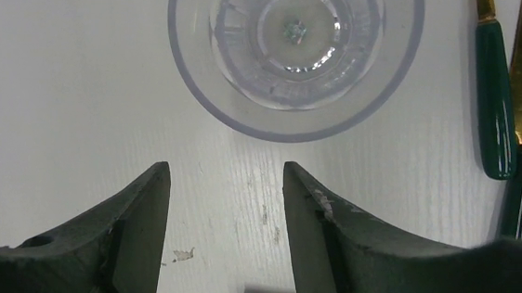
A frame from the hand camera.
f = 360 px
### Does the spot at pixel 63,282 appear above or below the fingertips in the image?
Below.

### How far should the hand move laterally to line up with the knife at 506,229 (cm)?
15.4 right

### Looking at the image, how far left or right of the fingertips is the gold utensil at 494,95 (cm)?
13.7 right

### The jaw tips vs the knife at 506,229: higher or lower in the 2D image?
Higher.

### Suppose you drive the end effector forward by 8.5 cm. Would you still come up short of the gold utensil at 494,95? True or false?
False.

